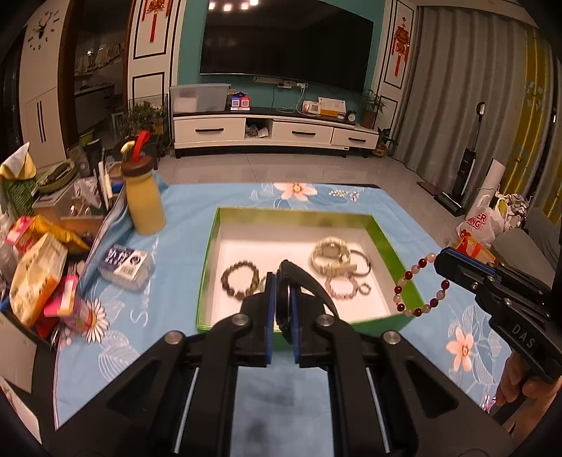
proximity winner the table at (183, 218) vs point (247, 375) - Point (247, 375).
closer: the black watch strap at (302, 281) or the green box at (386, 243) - The black watch strap.
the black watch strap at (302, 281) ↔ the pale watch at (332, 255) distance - 275mm.
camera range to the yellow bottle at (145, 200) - 327mm.
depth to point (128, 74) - 1229mm.
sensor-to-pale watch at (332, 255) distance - 370mm.
